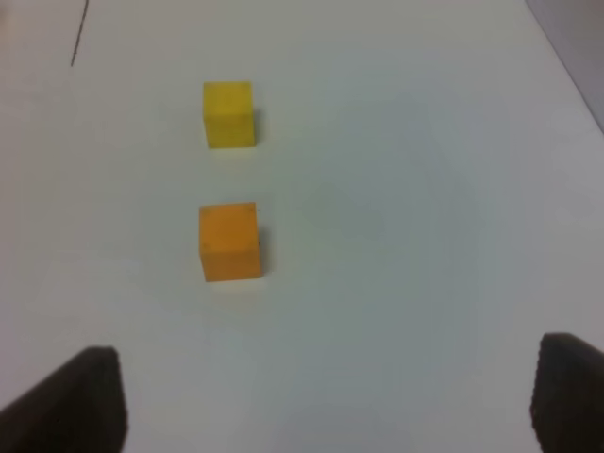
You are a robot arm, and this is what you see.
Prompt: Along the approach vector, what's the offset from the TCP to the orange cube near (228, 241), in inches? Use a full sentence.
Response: Moving straight along its axis, the tool tip reaches the level of the orange cube near (228, 241) after 9.9in.

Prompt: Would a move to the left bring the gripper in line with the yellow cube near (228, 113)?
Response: Yep

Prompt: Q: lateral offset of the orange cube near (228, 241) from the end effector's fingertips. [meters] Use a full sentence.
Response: Relative to the jaws, the side-to-side position of the orange cube near (228, 241) is 0.045m left.

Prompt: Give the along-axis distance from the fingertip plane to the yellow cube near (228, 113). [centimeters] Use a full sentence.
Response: The axial distance from the jaws to the yellow cube near (228, 113) is 36.2cm.

